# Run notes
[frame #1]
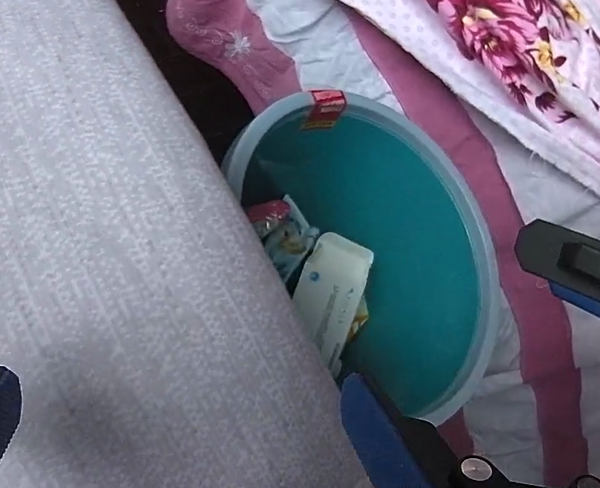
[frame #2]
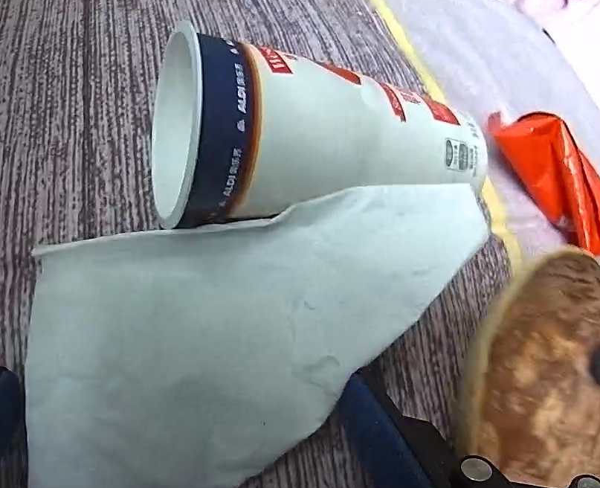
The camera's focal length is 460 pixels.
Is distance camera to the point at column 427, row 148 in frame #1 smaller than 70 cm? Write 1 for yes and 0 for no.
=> 1
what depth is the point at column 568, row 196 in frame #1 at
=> The point at column 568, row 196 in frame #1 sits about 34.5 cm away.
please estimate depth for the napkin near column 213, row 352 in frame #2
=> 11.0 cm.
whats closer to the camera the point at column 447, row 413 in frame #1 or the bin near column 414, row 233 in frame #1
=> It's the point at column 447, row 413 in frame #1.
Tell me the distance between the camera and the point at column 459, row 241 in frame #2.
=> That's 12.8 cm.
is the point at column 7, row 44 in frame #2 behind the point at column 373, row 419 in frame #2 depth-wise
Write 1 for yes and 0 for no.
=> 1
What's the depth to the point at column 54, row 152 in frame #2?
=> Its depth is about 13.7 cm.
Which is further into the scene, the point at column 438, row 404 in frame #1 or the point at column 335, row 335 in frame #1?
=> It's the point at column 335, row 335 in frame #1.
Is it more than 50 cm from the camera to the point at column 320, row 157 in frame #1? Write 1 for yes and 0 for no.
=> 0
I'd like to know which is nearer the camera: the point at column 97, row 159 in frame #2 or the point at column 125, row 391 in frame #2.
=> The point at column 125, row 391 in frame #2 is nearer the lens.
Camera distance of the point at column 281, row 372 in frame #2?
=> Roughly 11.3 cm.
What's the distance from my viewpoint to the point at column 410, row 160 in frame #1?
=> It's 36.6 cm away.
